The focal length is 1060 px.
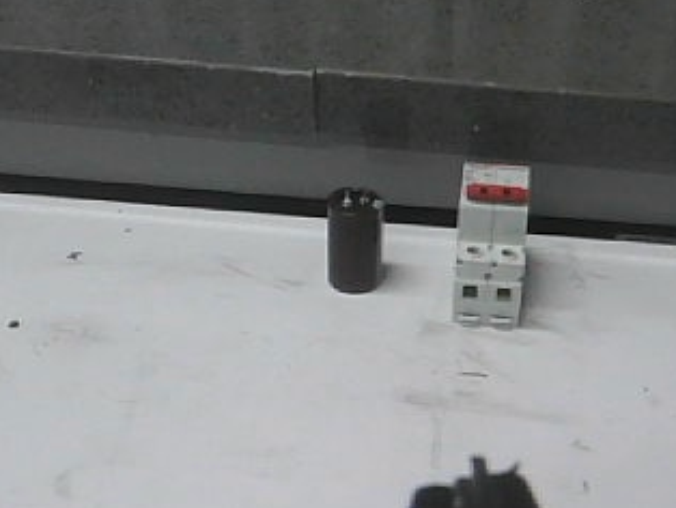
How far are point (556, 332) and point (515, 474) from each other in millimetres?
107

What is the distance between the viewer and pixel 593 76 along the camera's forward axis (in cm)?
58.1

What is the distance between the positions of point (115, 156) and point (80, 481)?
0.238 meters

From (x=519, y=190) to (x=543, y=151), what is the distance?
0.237ft

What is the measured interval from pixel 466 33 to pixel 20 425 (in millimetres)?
331

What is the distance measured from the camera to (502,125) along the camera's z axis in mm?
584

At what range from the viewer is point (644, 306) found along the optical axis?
0.562 metres

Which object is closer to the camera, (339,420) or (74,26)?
(339,420)

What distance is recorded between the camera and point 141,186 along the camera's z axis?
65.8 centimetres

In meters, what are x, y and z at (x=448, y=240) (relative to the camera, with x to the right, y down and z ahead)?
(0.065, -0.008, 0.621)

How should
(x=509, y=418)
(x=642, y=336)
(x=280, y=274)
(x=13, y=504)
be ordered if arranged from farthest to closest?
1. (x=280, y=274)
2. (x=642, y=336)
3. (x=509, y=418)
4. (x=13, y=504)

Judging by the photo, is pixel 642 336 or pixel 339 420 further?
pixel 642 336

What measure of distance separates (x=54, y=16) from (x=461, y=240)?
28.3 centimetres

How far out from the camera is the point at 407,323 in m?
0.554

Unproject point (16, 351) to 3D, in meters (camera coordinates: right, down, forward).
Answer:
(-0.156, 0.048, 0.542)

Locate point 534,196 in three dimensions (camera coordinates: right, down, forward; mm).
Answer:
(117, -34, 621)

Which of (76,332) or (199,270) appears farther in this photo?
(199,270)

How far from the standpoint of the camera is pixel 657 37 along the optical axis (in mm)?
629

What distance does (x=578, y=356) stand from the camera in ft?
1.734

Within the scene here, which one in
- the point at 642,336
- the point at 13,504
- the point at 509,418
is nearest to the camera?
the point at 13,504

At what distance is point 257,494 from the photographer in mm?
457

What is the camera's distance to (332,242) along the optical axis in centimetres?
56.6

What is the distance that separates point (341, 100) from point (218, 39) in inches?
3.30
